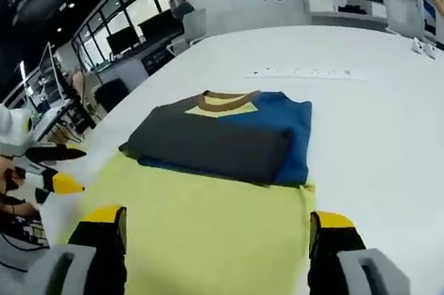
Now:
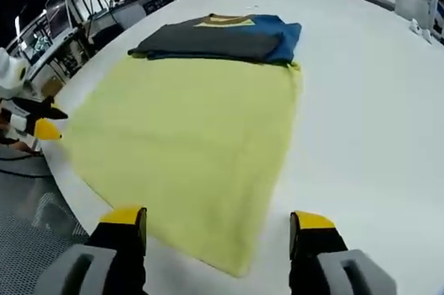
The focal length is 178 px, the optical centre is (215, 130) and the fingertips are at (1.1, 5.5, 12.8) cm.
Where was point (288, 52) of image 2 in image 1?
[300, 165]
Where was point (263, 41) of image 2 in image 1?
[269, 149]
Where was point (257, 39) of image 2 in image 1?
[262, 144]
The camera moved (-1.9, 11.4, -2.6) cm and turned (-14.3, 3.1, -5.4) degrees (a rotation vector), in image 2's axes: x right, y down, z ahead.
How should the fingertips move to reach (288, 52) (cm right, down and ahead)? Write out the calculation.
In image 1: (300, 165)
Lens distortion: too large to triangulate
Estimated depth ~ 22.2 cm
Right of the camera ~ 10.4 cm
Down from the camera ~ -11.2 cm
Offset = (right, down, depth) - fingertips = (10.4, -11.2, 22.2) - (1.1, 5.5, 12.8) = (9.3, -16.7, 9.4) cm
Would closing now pinch that exact spot? no
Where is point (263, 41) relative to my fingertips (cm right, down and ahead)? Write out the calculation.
In image 1: (269, 149)
Lens distortion: too large to triangulate
Estimated depth ~ 25.6 cm
Right of the camera ~ 7.9 cm
Down from the camera ~ -14.5 cm
Offset = (right, down, depth) - fingertips = (7.9, -14.5, 25.6) - (1.1, 5.5, 12.8) = (6.8, -20.0, 12.8) cm
Would closing now pinch that exact spot? no
